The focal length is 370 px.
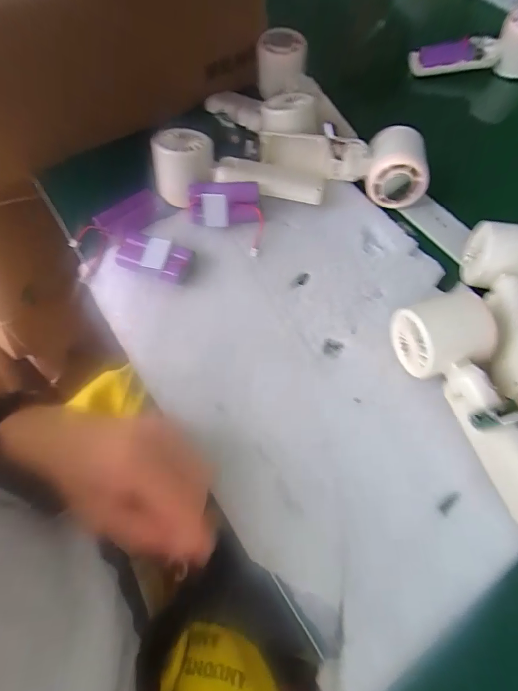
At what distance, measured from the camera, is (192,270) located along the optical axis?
0.346 meters

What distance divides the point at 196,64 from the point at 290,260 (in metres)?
0.268

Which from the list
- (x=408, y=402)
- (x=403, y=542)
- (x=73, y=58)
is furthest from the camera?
(x=73, y=58)

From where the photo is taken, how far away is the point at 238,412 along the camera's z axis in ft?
0.930

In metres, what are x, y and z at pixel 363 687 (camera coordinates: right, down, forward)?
(0.061, 0.199, 0.199)

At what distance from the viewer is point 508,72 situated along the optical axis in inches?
19.80

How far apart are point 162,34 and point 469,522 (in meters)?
0.502

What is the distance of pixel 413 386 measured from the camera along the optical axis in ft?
0.918

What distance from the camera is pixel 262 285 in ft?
1.123

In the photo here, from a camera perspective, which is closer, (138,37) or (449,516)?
(449,516)

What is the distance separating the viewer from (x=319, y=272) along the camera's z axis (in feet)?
1.129

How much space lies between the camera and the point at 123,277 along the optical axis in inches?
13.94

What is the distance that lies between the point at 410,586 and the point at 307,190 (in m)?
0.337

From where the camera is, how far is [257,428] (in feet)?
0.907

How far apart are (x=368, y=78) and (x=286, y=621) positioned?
1298mm

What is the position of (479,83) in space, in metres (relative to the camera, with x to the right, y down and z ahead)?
(0.310, -0.367, 0.516)

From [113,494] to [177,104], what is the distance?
499 millimetres

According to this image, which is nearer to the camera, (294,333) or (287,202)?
(294,333)

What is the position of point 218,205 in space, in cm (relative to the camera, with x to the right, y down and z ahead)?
(-3.7, -13.1, 35.6)

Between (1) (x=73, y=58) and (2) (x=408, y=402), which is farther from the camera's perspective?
(1) (x=73, y=58)

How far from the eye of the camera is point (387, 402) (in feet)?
0.916

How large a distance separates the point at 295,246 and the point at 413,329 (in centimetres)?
14.8

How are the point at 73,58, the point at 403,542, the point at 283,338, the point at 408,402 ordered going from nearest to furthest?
1. the point at 403,542
2. the point at 408,402
3. the point at 283,338
4. the point at 73,58
